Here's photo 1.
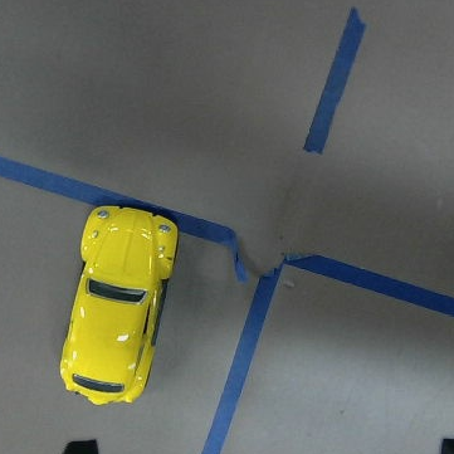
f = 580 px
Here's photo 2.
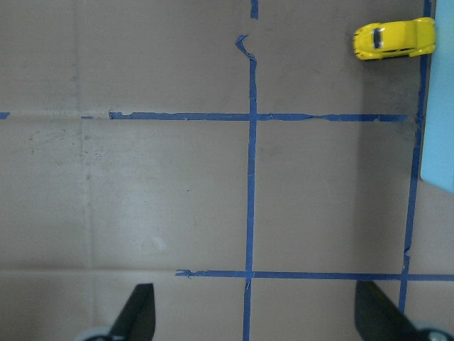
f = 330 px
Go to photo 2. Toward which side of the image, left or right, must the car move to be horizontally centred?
left
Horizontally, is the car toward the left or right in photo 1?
left
